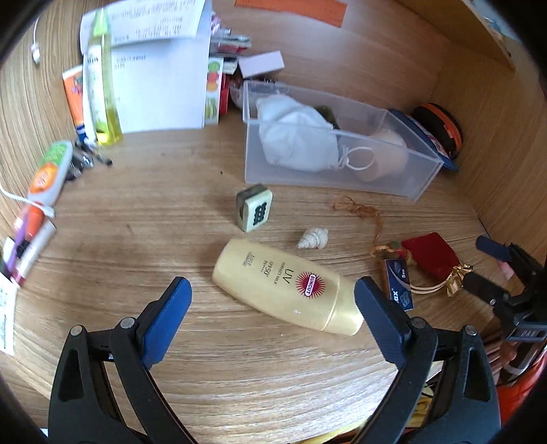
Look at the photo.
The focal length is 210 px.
1. How wide does the hand have to open to take the small cube at (253,202) (m)?
0.028 m
2. Find the distance between the small cube at (253,202) and the camera. In m, please.
0.154 m
